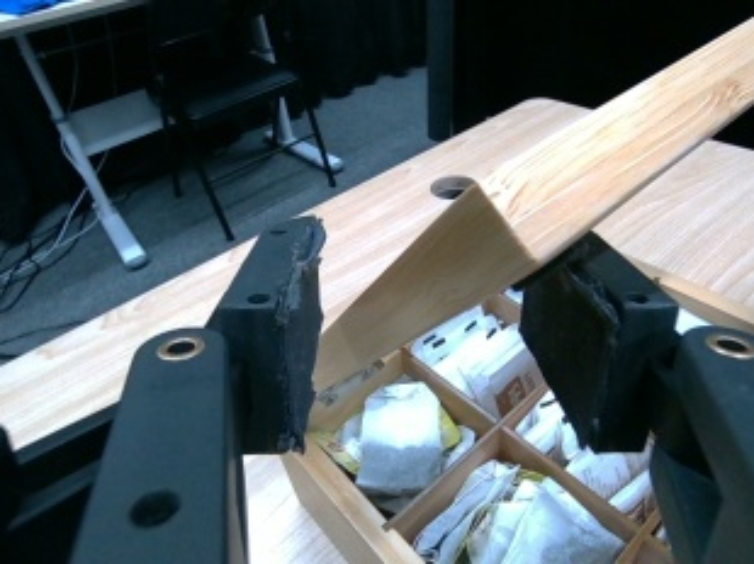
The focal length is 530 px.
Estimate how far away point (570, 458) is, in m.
0.234
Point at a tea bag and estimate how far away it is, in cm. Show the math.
Position in the image: (402, 448)
Edge pixels: (361, 438), (441, 438)
Size in pixels = 441 − 361 = 80 px
Actual size ≈ 3.8 cm
Depth = focal length × actual size / size in pixels = 530 × 3.8 / 80 = 25.2 cm
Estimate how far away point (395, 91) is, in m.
2.687
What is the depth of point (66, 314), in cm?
155.1
